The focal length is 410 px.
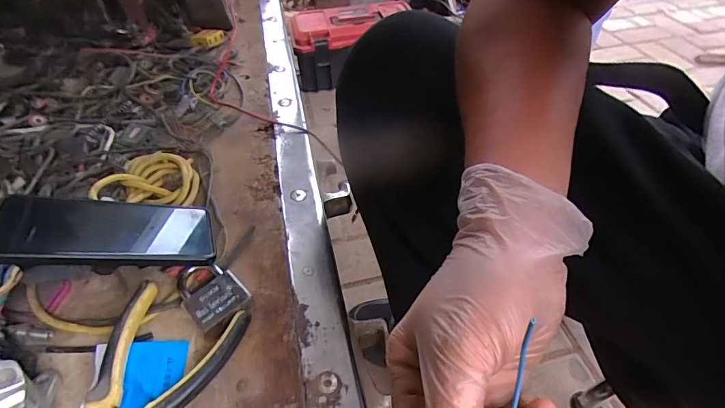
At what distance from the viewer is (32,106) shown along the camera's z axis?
51.1 centimetres

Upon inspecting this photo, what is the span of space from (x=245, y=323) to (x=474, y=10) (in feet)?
0.946

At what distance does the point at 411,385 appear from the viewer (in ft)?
0.632

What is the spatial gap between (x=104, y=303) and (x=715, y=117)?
1.736 feet

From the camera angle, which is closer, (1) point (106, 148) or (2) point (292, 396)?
(2) point (292, 396)

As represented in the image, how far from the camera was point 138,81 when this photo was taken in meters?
0.568

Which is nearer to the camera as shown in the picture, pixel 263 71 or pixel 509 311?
pixel 509 311

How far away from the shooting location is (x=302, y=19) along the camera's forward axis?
1062 mm

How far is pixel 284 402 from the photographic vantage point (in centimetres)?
29.3

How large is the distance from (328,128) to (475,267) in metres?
0.862

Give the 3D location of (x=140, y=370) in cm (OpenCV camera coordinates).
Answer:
(-16.8, 12.6, 31.1)

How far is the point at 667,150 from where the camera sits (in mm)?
342

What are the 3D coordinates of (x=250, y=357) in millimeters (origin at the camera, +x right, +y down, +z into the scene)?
(-87, 119, 320)

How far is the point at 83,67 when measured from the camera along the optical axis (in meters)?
0.576

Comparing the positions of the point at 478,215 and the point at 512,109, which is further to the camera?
the point at 512,109

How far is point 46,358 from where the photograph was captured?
0.323m

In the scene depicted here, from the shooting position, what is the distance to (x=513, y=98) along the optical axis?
0.245m

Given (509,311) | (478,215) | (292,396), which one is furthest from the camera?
(292,396)

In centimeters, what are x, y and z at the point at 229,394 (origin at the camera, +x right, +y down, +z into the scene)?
(-9.7, 14.0, 30.1)

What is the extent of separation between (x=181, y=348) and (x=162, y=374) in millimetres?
22

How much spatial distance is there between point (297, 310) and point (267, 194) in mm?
146

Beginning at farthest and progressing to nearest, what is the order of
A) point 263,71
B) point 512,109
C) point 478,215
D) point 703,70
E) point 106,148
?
1. point 703,70
2. point 263,71
3. point 106,148
4. point 512,109
5. point 478,215
